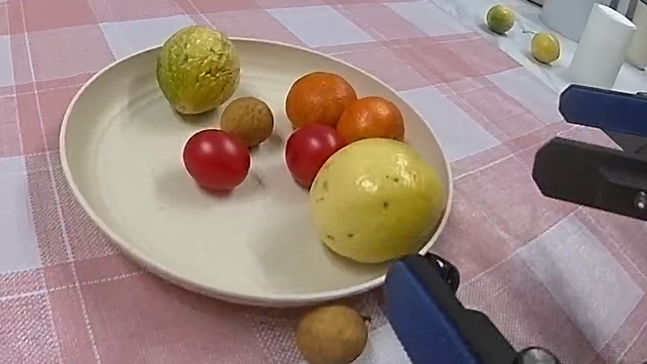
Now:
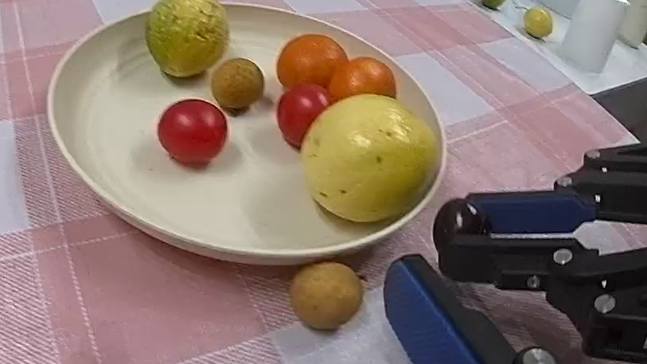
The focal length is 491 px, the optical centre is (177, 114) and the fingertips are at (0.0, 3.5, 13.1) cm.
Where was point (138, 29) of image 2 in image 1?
[148, 66]
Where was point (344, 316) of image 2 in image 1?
[349, 357]
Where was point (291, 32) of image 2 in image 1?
[301, 68]
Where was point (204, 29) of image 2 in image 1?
[214, 67]
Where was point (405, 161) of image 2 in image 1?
[411, 206]
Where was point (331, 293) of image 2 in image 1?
[336, 335]
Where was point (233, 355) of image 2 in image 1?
out of view
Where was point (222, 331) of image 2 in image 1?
out of view
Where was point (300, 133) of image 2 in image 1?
[309, 175]
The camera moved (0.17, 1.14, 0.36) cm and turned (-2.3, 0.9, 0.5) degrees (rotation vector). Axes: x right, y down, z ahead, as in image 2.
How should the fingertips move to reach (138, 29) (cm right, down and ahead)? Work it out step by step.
In image 1: (148, 66)
Lens distortion: small
Corrected for the turn = (148, 66) rotated by (2.3, -0.9, -0.5) degrees = (140, 46)
Parallax in y = 46 - 29 = 17 px
Pixels from centre = 46 - 114 = -68 px
Depth = (focal length × move down - pixels from centre × move ahead) / parallax = (491 × 1.14 - (-68) × 0.36) / 17 = (559.74 - (-24.48)) / 17 = 584.22 / 17 = 34.4 cm
Right of the camera = (x - centre x) × depth / focal length = (138 - 177) × 34.4 / 491 = -2.7 cm
Down from the camera = (y - centre y) × depth / focal length = (29 - 114) × 34.4 / 491 = -6.0 cm
From the fingertips = (right, down, depth) - fingertips = (-2.7, -6.0, 34.4) - (0.0, 3.5, 13.1) = (-2.7, -9.5, 21.3) cm
Between the fingers? no
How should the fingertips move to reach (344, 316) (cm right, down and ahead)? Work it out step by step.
In image 1: (349, 357)
Lens distortion: too large to triangulate
Depth by eye ≈ 17.8 cm
Right of the camera ≈ 6.8 cm
Down from the camera ≈ 8.2 cm
From the fingertips = (right, down, depth) - fingertips = (6.8, 8.2, 17.8) - (0.0, 3.5, 13.1) = (6.8, 4.7, 4.7) cm
Between the fingers? no
